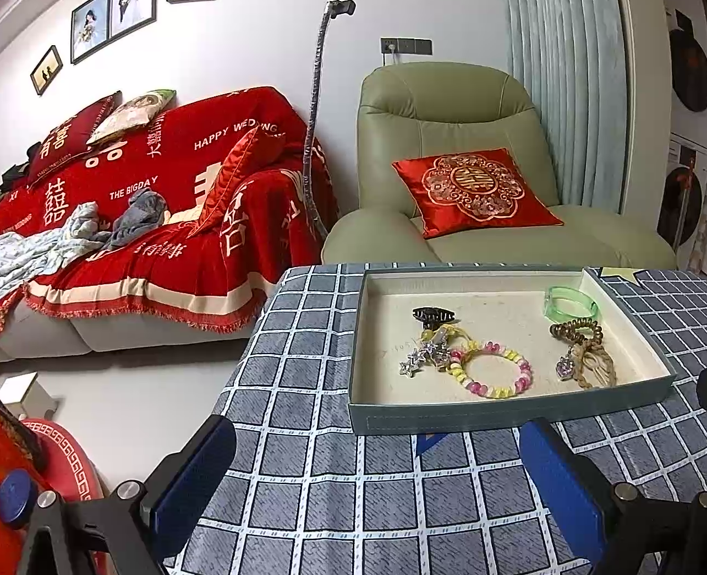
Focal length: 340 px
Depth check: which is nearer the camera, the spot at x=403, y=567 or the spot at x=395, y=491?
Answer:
spot at x=403, y=567
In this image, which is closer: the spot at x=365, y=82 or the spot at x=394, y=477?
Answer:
spot at x=394, y=477
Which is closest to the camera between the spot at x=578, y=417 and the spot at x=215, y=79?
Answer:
spot at x=578, y=417
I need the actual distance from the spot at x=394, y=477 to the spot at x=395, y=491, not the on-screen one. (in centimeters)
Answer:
1.1
